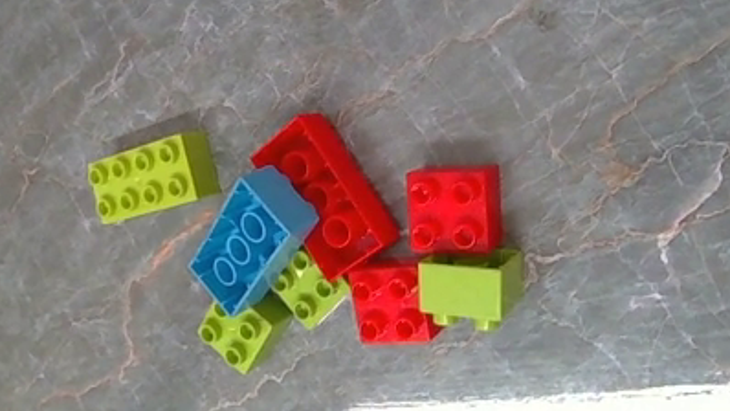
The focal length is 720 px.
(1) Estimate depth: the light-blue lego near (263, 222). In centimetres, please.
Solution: 28.6 centimetres
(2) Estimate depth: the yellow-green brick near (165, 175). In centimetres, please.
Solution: 33.8 centimetres
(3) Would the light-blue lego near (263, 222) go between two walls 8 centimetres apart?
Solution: Yep
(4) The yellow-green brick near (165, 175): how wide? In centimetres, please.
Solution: 3.2 centimetres
